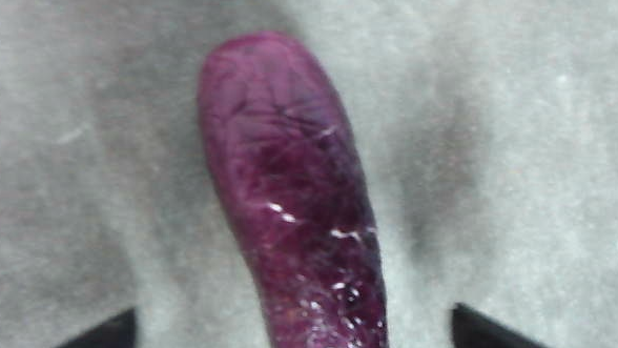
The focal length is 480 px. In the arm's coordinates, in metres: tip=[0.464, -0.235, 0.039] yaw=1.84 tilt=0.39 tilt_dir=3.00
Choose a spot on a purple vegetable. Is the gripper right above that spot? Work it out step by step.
Purple vegetable: at (309, 256)
Spot straight below the gripper: (294, 321)
Offset right in the image ≈ 0.001 m
Offset up in the image ≈ 0.019 m
Image right, in the arm's axes = (cos(yaw), sin(yaw)) = (cos(1.84), sin(1.84)) = (-0.266, 0.964)
Image up, in the arm's axes = (-sin(yaw), cos(yaw)) = (-0.964, -0.266)
Move = offset right × image right + offset up × image up = 0.001 × (-0.266, 0.964) + 0.019 × (-0.964, -0.266) = (-0.019, -0.004) m
Target = tip + move = (0.464, -0.235) + (-0.019, -0.004) = (0.445, -0.239) m
Length of the move = √((-0.019)² + (-0.004)²) = 0.019 m
Lined up (within 0.02 m)? 0.019 < 0.02, so yes
